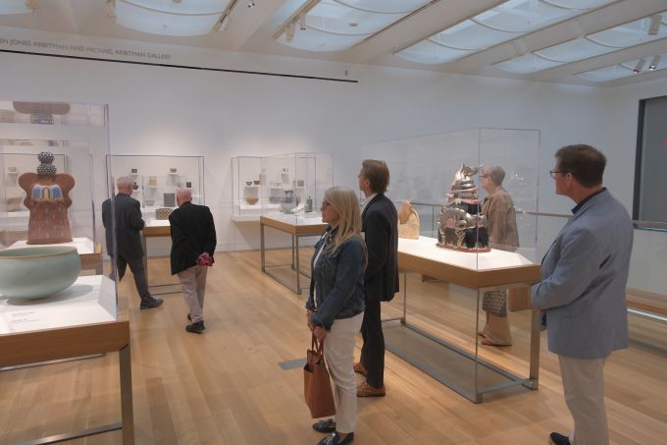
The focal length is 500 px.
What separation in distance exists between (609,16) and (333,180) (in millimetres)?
5470

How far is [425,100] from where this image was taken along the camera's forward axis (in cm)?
1085

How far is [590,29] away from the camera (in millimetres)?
8383

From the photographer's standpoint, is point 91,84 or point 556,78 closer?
point 91,84

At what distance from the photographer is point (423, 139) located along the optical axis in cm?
450

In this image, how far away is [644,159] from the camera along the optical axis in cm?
1195

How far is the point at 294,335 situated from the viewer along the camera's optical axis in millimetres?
4516

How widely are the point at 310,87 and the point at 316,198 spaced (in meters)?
3.38

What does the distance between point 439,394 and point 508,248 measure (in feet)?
3.77

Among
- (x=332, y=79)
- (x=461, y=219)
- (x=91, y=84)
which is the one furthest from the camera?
(x=332, y=79)

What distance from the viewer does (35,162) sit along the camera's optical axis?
112 inches

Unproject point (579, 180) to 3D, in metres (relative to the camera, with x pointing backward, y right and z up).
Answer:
(-2.20, 1.08, 0.19)

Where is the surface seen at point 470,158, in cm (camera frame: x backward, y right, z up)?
(-357, 98, 46)

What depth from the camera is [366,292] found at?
3.10 metres

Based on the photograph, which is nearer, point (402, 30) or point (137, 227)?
point (137, 227)

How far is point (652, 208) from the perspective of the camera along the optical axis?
11.9 meters

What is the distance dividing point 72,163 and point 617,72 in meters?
12.1

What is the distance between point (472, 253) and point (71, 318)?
2.50 m

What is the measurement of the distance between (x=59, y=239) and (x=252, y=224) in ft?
21.7

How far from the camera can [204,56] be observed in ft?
28.8

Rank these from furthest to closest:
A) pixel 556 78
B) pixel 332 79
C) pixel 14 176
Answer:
1. pixel 556 78
2. pixel 332 79
3. pixel 14 176

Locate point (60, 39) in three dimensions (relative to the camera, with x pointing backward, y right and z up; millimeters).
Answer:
(-7809, -4265, 2849)

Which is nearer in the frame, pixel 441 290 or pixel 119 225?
pixel 119 225
